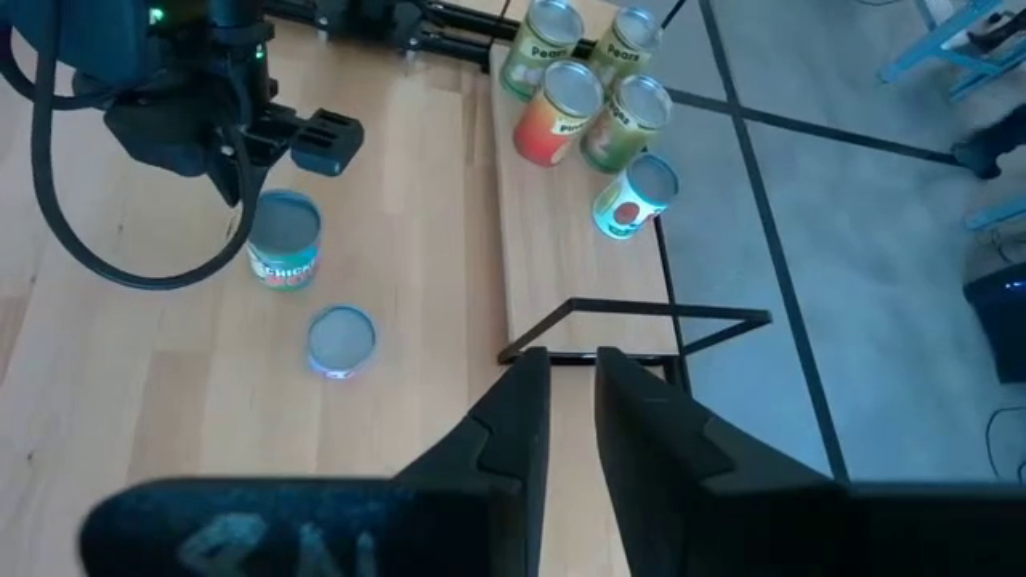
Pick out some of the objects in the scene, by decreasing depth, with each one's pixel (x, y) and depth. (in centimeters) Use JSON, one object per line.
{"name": "blue step stool", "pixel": [980, 71], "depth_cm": 307.5}
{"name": "green food can", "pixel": [634, 36], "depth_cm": 61.2}
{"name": "wooden shelf", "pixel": [553, 252], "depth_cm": 57.5}
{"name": "green food can", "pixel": [640, 106], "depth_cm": 57.0}
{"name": "green food can", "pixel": [550, 31], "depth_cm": 56.4}
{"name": "white and teal can", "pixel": [648, 185], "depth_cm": 55.2}
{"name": "red food can", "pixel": [568, 96], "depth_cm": 53.7}
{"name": "small blue can", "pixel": [342, 338], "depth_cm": 48.1}
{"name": "green food can", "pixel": [282, 246], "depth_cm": 43.6}

